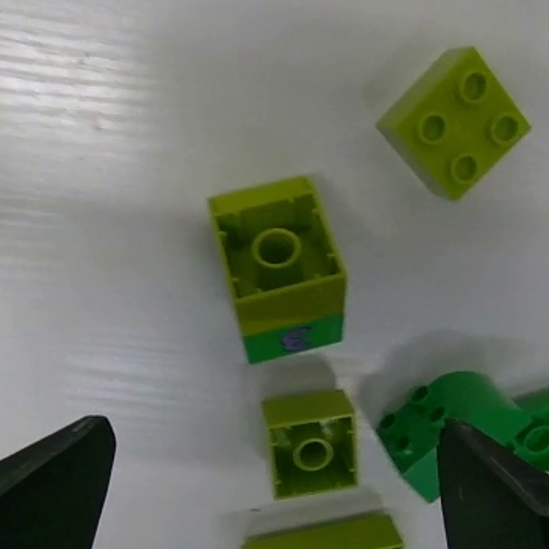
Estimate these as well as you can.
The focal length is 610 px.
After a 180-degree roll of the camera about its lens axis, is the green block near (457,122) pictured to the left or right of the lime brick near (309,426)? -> Left.
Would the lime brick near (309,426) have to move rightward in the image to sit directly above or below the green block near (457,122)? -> Yes.
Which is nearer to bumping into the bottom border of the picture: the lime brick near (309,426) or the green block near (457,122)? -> The lime brick.
